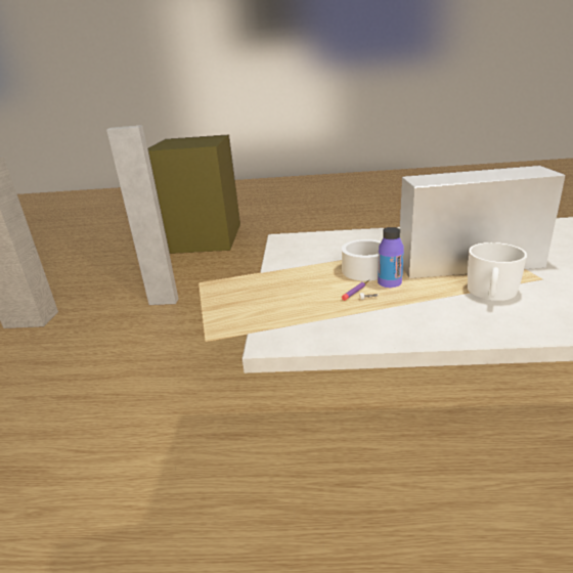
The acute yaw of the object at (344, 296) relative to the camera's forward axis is 43 degrees.
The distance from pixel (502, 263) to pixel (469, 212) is 121 mm.
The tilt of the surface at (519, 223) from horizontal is 90 degrees.
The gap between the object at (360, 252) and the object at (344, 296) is 7 mm.
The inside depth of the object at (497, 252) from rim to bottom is 67 mm.
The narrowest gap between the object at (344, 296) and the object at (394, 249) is 14 mm.
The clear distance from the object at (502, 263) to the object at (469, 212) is 24 mm.
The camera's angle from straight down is 63 degrees.
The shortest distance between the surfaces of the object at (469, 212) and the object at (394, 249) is 18 mm.
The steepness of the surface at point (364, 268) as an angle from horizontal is 90 degrees.
